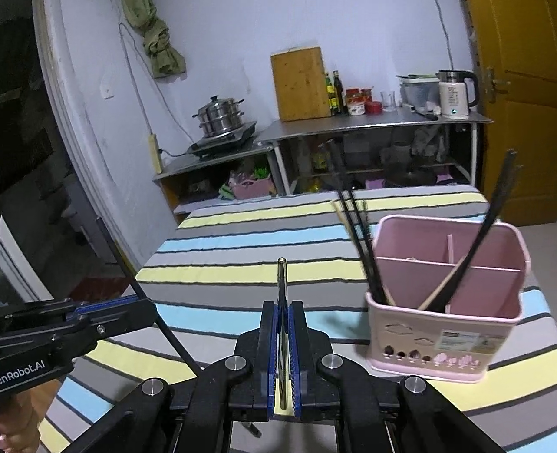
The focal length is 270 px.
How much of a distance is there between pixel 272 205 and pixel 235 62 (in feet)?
4.235

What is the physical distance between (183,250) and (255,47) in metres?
1.414

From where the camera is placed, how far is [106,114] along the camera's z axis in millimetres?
1089

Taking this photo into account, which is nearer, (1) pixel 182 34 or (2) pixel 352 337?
(2) pixel 352 337

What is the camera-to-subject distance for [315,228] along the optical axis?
0.523m

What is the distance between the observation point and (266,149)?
1.248m

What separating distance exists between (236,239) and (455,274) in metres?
0.442

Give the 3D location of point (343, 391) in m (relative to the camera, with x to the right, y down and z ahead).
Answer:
(0.019, 0.047, 0.064)

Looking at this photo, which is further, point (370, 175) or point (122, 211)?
point (370, 175)

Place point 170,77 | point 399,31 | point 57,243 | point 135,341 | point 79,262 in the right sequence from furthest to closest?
point 57,243 → point 79,262 → point 170,77 → point 399,31 → point 135,341

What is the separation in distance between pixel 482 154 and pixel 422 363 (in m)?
1.443

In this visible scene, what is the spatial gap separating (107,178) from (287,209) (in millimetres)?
1068

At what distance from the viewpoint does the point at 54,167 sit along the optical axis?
221.1 cm

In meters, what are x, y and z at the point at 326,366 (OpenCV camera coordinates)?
(0.015, 0.044, 0.075)

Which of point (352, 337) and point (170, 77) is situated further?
point (170, 77)

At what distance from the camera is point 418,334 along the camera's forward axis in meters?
0.198

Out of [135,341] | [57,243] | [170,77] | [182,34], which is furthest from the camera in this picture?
[57,243]

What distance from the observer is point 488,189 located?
1.173 metres

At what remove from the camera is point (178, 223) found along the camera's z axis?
1.626 m

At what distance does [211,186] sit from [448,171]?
1.433 metres

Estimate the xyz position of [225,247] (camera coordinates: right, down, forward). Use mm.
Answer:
(-109, 43, 543)

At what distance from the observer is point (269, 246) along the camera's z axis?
51.0cm

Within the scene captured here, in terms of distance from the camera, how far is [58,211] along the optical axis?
8.098 feet
